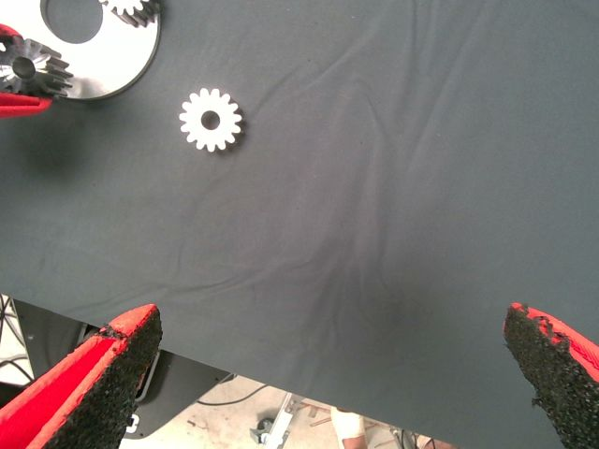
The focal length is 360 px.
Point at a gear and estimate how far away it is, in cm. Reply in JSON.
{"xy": [211, 119], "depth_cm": 31.8}
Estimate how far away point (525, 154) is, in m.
0.360
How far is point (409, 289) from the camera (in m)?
0.377
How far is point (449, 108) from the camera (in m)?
0.346
